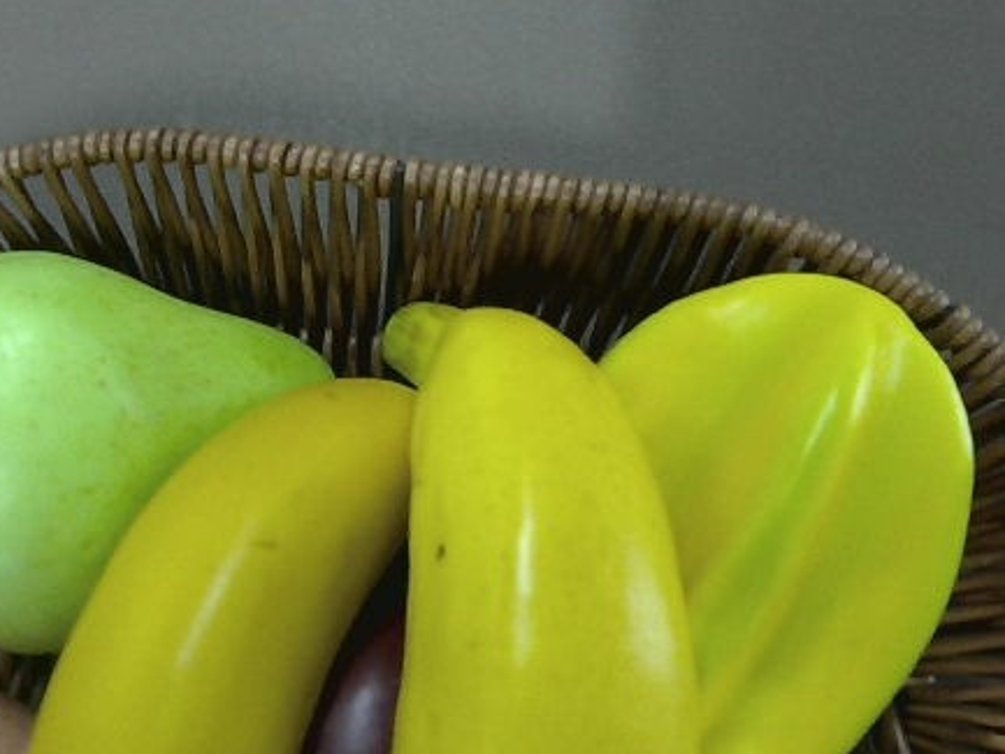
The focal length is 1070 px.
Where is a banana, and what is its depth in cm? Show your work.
Pixel: (182, 697)
Edge pixels: (103, 573), (329, 665)
Size in pixels = √((329 - 103)² + (665 - 573)²) = 244 px
True size ≈ 3.8 cm
Distance from the camera = focal length × true size / size in pixels = 1070 × 3.8 / 244 = 16.7 cm
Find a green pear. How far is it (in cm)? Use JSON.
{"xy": [31, 388], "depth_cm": 18.1}
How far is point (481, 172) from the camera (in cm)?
20.6
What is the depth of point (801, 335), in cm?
17.8
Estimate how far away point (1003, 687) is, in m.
0.211
